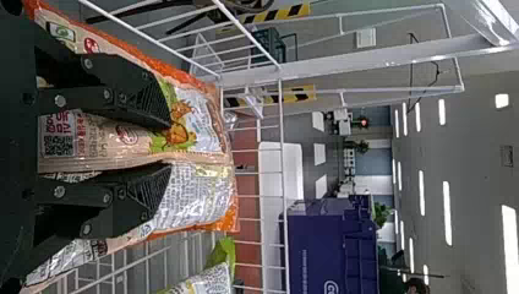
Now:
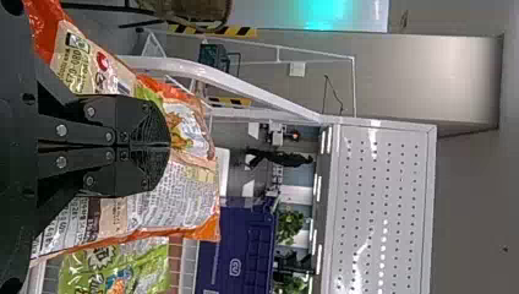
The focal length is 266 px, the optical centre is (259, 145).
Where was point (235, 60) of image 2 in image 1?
[291, 43]
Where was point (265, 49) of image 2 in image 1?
[324, 22]
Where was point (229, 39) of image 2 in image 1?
[281, 20]
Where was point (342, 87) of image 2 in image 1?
hidden
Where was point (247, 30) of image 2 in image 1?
[300, 7]
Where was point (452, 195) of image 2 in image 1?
out of view
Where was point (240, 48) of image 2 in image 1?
[295, 27]
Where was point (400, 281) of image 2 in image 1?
out of view
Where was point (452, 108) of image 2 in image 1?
out of view
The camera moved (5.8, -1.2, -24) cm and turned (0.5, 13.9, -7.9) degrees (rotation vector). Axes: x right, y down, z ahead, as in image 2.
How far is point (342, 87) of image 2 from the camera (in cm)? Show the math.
Same point in image 1: hidden, so can't triangulate
Depth: about 213.2 cm
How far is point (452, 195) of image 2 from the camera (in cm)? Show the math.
Same point in image 1: out of view, so can't triangulate
Depth: about 247.4 cm
